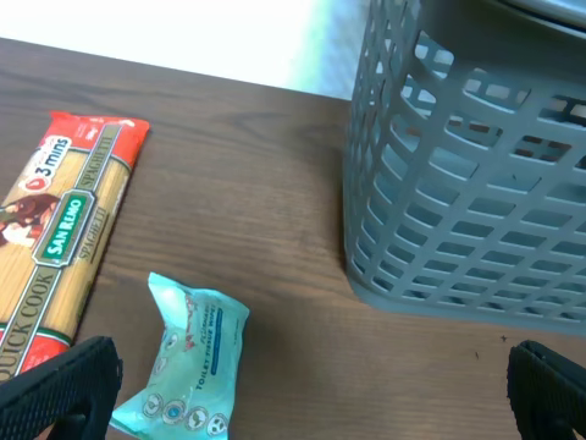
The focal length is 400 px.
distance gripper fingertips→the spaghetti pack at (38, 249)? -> 29.1 cm
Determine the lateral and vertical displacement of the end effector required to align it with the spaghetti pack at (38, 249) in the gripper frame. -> 20.9 cm left and 7.8 cm down
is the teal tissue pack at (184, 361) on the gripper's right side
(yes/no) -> No
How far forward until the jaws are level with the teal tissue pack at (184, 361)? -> 11.4 cm
